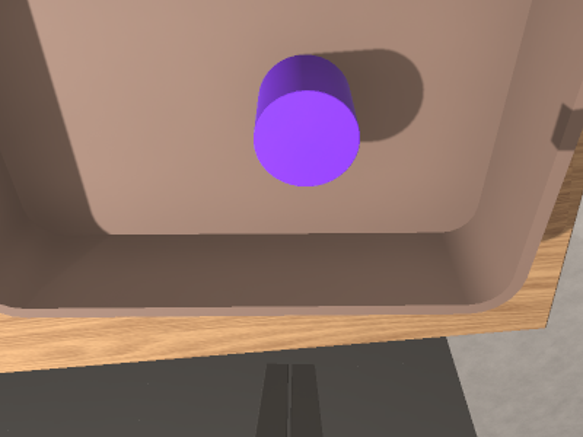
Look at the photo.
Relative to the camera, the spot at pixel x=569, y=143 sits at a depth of 21.0cm.
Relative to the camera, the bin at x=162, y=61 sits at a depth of 25.3cm.
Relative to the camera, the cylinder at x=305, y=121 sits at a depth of 22.3cm.
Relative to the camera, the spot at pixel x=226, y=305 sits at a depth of 26.6cm.
